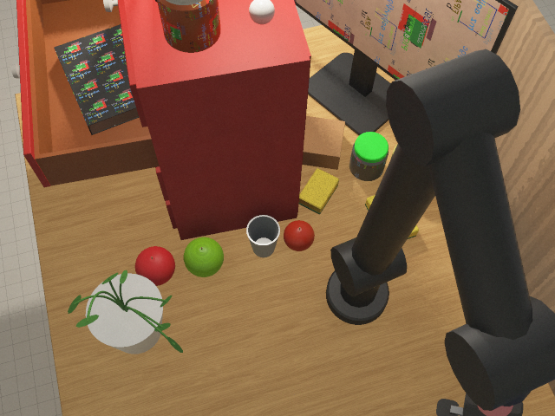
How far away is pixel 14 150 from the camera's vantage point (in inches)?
91.01

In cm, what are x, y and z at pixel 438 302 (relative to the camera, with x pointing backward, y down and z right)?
(-136.6, 19.7, 33.7)

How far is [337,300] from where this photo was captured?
1.329 metres

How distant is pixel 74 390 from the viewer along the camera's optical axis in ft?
4.182

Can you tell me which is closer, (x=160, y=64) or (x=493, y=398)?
(x=493, y=398)

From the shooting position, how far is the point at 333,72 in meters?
1.632

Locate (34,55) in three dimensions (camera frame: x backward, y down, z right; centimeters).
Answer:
(-120.2, -28.2, -44.9)

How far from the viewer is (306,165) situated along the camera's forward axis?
4.975 ft

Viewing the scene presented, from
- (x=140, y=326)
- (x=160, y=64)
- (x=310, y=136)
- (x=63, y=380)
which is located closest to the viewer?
(x=160, y=64)

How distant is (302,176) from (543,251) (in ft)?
1.812

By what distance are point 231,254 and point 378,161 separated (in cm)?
38.0

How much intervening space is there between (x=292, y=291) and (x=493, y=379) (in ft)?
2.283

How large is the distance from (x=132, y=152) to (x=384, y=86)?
0.735 metres

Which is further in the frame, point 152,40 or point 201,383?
point 201,383

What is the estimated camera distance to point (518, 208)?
1465 millimetres

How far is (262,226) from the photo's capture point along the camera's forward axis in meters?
1.389

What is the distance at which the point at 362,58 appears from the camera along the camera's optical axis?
1.503 meters
